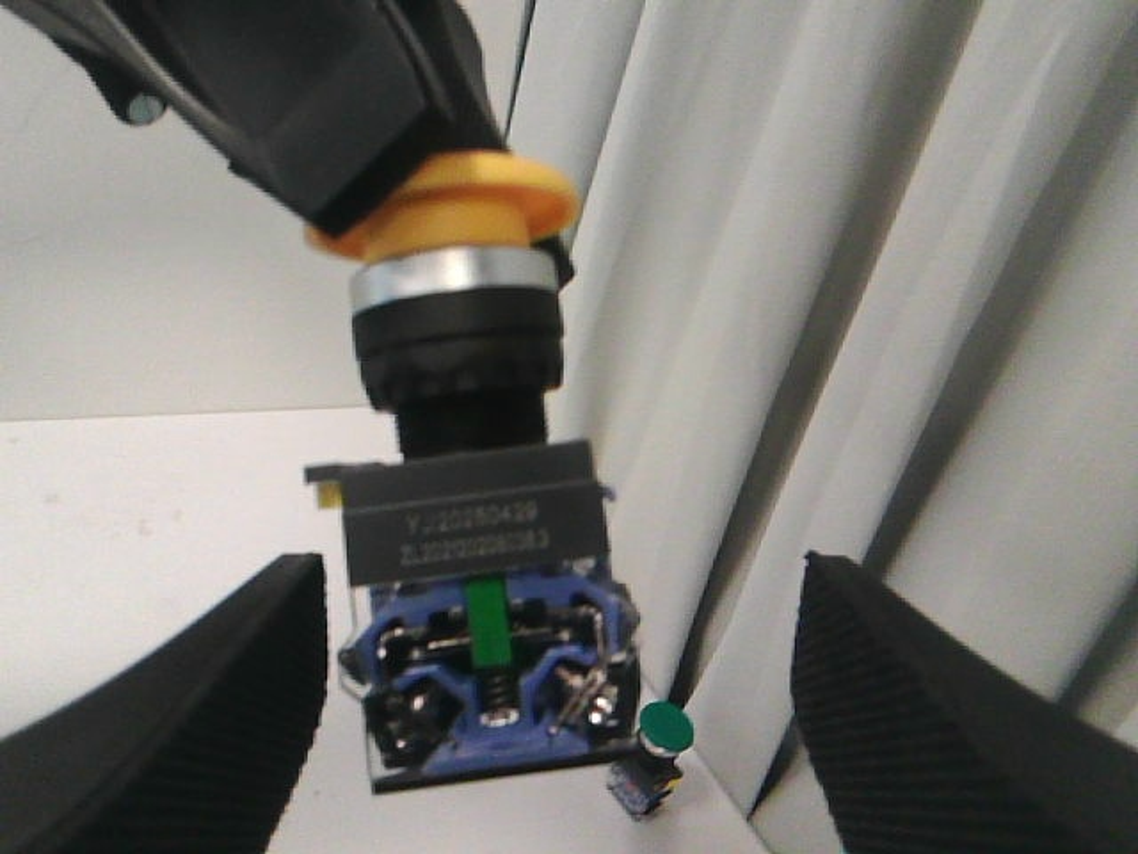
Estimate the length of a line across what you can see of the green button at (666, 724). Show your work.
Real size ≈ 3.2 cm
Endpoints: (666, 701), (666, 749)
Size in pixels = 749 - 701 = 48 px
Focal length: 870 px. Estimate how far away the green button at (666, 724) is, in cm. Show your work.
Distance from the camera = focal length * real size / size in pixels = 870 * 3.2 / 48 = 58.0 cm
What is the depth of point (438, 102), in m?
0.10
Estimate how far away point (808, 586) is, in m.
0.11
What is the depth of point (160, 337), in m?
0.80
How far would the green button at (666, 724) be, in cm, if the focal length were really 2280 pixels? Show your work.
Distance from the camera = focal length * real size / size in pixels = 2280 * 3.2 / 48 = 152.0 cm
